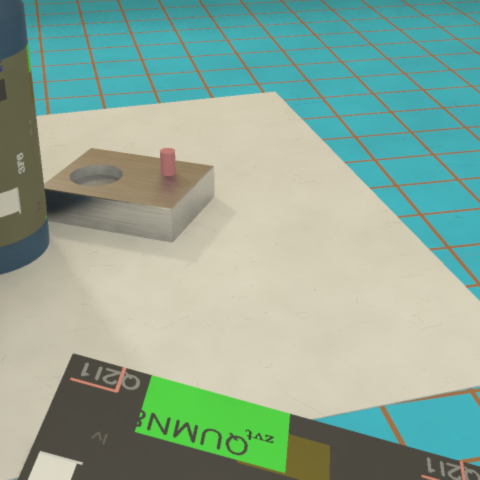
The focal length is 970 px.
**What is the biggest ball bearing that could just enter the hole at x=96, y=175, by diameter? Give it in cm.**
2.9

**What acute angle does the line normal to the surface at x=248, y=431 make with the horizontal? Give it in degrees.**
74

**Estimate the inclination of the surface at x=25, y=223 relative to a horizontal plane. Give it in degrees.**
90

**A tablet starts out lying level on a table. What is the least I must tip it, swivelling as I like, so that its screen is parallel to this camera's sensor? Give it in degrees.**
62

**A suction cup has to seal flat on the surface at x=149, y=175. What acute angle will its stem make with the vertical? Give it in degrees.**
0

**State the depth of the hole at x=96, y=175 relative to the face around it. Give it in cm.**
0.6

